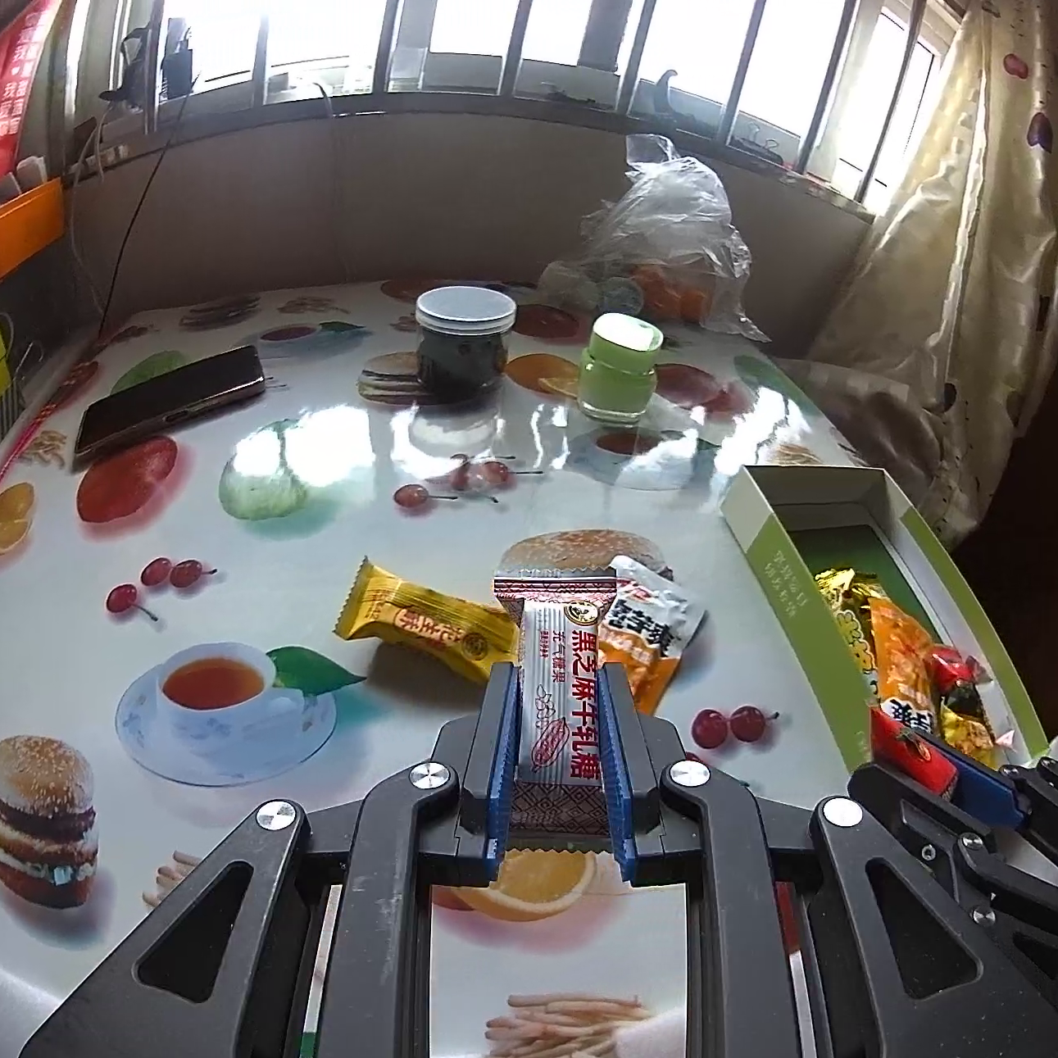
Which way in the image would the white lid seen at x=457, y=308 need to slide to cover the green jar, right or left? Right.
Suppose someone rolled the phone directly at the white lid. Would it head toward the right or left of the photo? Right.
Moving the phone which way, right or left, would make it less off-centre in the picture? Right.
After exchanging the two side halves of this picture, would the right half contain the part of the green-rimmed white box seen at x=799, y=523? No.
